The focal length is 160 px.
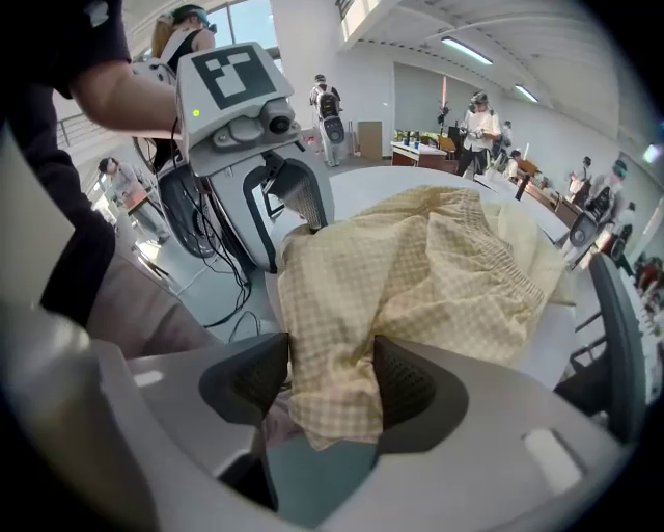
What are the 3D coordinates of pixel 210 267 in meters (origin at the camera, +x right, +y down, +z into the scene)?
(-1.083, 0.077, 1.186)

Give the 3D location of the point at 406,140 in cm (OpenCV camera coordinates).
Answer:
(88.0, -140.4, 150.3)

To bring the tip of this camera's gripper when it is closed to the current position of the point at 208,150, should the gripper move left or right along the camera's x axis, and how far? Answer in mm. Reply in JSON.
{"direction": "left", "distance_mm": 93}

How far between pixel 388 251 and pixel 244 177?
0.137m

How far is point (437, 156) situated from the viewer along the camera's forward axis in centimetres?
136.6

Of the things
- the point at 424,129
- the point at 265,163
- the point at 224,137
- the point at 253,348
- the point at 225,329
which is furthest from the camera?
the point at 424,129

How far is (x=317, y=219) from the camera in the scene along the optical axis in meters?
0.157

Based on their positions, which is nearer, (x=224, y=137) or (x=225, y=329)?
(x=224, y=137)

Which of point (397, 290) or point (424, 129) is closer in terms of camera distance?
point (397, 290)

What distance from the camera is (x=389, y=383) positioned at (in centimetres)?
6.4

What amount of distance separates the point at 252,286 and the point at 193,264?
32.84 inches

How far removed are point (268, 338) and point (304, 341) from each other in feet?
0.082

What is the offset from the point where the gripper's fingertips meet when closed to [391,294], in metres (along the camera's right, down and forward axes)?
(0.052, -0.026, 0.006)

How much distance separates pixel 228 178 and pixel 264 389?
0.485 feet

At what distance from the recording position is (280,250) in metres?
0.137

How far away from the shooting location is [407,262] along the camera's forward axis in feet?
0.425

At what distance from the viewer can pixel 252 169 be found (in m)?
0.116

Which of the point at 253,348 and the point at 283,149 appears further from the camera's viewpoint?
the point at 283,149

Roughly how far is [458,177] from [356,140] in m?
3.864

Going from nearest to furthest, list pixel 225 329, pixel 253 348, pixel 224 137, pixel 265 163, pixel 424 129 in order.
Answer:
pixel 253 348, pixel 224 137, pixel 265 163, pixel 225 329, pixel 424 129

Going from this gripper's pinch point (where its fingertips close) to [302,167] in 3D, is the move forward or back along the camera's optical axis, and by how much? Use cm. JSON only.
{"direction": "forward", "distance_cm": 3.3}

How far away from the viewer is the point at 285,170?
14.2 centimetres

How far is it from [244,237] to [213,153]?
0.076 m

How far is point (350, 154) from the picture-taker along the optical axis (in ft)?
10.910

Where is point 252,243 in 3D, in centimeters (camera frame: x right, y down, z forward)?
(-6.5, -1.3, 12.1)

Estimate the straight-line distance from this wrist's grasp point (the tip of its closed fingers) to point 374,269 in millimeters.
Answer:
60

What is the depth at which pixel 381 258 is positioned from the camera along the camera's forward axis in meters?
0.122
